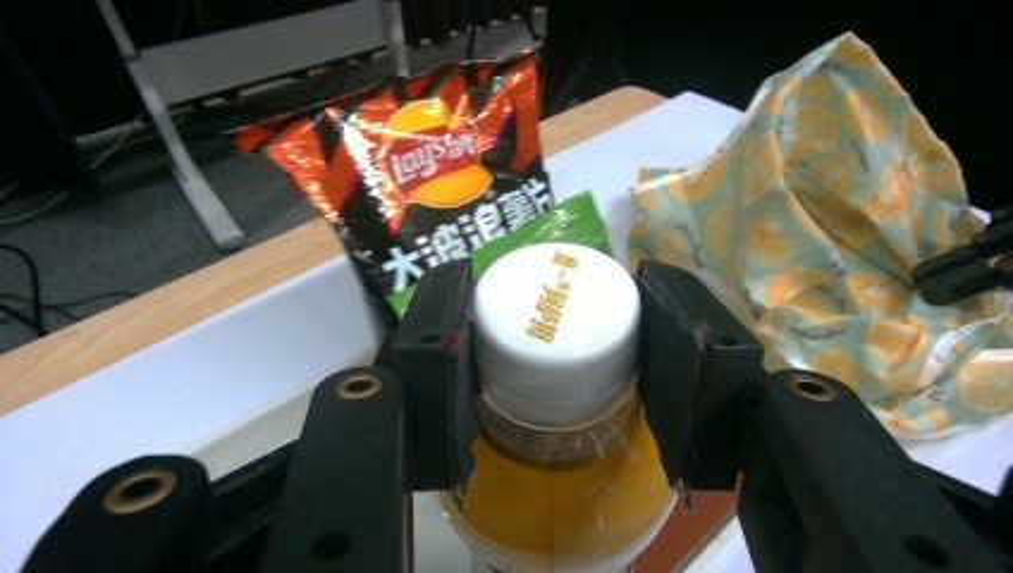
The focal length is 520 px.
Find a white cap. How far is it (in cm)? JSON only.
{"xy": [557, 302], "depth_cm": 9.5}
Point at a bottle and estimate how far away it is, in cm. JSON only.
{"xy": [560, 507], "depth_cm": 10.0}
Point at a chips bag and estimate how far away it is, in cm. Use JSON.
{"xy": [409, 158], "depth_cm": 25.2}
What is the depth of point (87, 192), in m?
1.549
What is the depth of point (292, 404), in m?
0.296
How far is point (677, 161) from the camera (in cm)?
54.4
